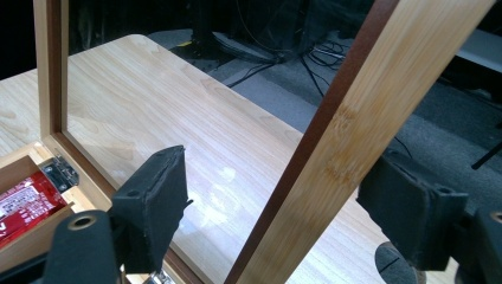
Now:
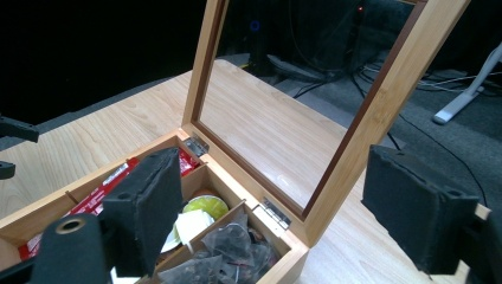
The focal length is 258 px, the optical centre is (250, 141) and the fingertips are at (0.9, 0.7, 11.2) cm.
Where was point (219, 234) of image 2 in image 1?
out of view
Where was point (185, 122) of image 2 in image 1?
[43, 133]
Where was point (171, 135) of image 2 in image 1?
[20, 155]
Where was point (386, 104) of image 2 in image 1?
[355, 144]
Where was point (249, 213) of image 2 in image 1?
out of view
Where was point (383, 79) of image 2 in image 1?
[346, 89]
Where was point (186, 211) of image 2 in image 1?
out of view
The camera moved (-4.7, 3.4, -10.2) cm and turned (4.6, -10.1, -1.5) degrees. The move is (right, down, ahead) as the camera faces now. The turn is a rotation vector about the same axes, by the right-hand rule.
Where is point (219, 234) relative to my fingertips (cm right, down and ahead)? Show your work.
Same point in image 1: out of view, so can't triangulate
Depth by eye: about 24.3 cm
Right of the camera = (x - centre x) * depth / focal length = (219 - 250) * 24.3 / 258 = -2.9 cm
Down from the camera = (y - centre y) * depth / focal length = (234 - 141) * 24.3 / 258 = 8.8 cm
From the fingertips = (right, down, depth) - fingertips = (-2.9, 8.8, 24.3) - (0.9, 0.7, 11.2) = (-3.8, 8.1, 13.1) cm
Between the fingers? no
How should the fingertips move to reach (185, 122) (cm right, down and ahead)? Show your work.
Same point in image 1: (43, 133)
Lens distortion: small
Without the rotation = (43, 133) rotated by (-4.6, 10.1, 1.5) degrees = (109, 149)
Shift in x = 109 - 185 = -76 px
Pixels from centre = 109 - 250 = -141 px
Depth = (focal length * move right - pixels from centre * move ahead) / shift = (258 * (-4.7) - (-141) * (-10.2)) / (-76) = (-1212.6 - 1438.2) / (-76) = -2650.8 / (-76) = 34.9 cm
Right of the camera = (x - centre x) * depth / focal length = (185 - 250) * 34.9 / 258 = -8.8 cm
Down from the camera = (y - centre y) * depth / focal length = (122 - 141) * 34.9 / 258 = -2.6 cm
From the fingertips = (right, down, depth) - fingertips = (-8.8, -2.6, 34.9) - (0.9, 0.7, 11.2) = (-9.7, -3.3, 23.7) cm
Between the fingers? no
